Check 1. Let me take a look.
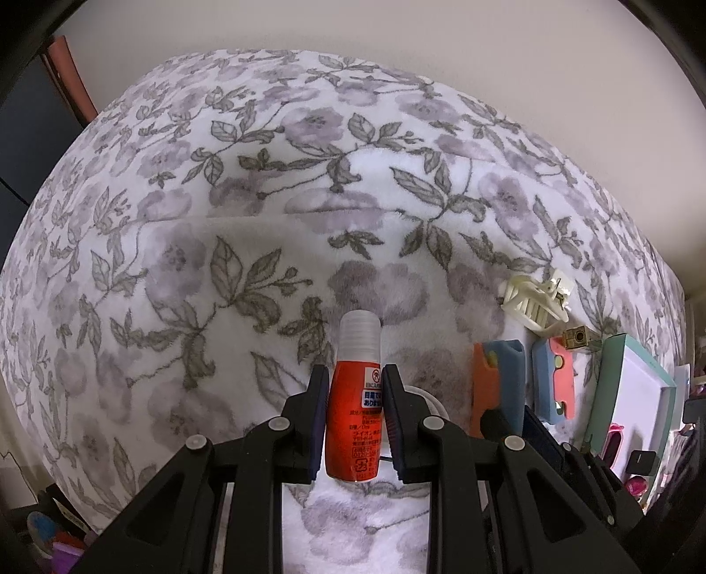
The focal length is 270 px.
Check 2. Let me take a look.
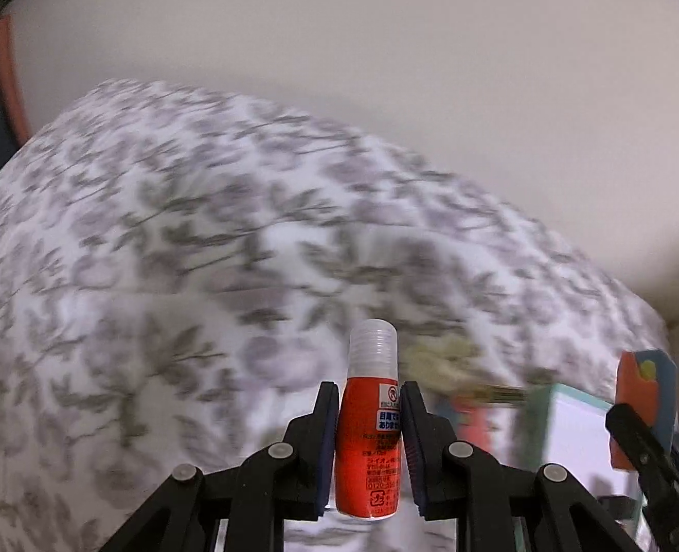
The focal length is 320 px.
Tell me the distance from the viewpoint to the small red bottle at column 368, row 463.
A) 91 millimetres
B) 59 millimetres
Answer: A
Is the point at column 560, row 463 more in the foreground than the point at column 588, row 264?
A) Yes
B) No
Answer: A
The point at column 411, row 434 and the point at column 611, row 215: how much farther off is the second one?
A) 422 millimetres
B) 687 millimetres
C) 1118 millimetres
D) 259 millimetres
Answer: D
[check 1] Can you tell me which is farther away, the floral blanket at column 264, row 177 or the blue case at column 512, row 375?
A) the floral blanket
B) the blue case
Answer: A
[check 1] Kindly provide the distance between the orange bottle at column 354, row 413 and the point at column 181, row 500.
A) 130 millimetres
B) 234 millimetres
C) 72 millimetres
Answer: C
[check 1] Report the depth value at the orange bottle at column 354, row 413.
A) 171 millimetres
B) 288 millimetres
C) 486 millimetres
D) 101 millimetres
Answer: D
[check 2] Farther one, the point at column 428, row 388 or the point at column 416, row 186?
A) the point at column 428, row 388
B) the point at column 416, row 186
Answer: B
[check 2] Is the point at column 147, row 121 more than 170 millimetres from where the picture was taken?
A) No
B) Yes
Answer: B
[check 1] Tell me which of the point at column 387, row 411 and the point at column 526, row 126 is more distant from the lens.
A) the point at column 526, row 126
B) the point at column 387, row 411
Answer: A
